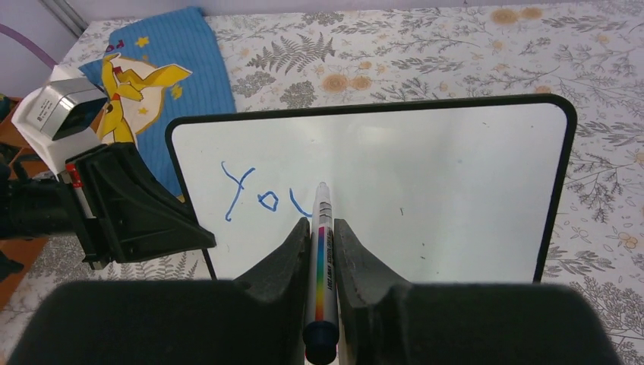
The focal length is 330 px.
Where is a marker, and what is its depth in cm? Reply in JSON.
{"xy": [320, 334], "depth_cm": 8.2}
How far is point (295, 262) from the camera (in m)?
0.091
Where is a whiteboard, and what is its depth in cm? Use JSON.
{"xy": [437, 169], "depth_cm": 23.9}
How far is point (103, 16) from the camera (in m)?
0.723
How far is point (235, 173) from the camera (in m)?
0.274
